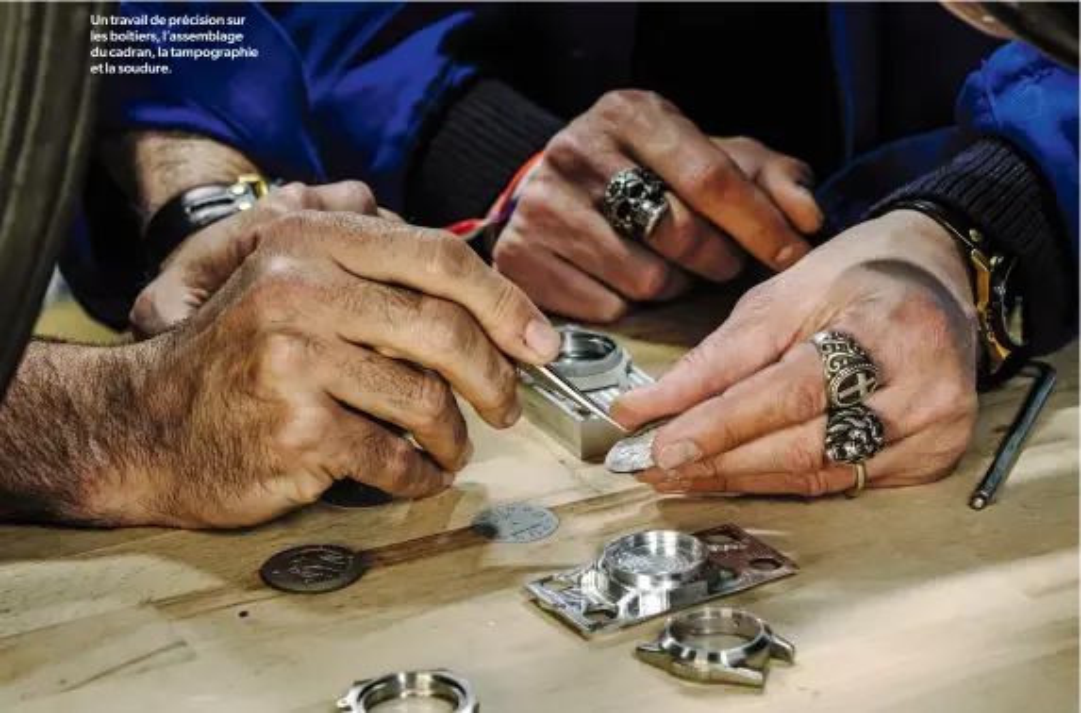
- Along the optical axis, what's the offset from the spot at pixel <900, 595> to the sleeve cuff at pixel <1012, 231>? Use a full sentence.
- The difference in camera distance, the sleeve cuff at pixel <1012, 231> minus the spot at pixel <900, 595>, is 16.0cm.
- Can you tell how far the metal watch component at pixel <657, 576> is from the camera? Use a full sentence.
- The distance from the camera to the metal watch component at pixel <657, 576> is 74.2cm.
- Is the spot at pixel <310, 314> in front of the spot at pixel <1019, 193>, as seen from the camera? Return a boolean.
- true
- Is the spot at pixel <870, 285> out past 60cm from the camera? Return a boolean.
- true
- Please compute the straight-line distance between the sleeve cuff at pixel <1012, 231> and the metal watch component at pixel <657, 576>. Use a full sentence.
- The actual distance between the sleeve cuff at pixel <1012, 231> and the metal watch component at pixel <657, 576> is close to 24.6cm.
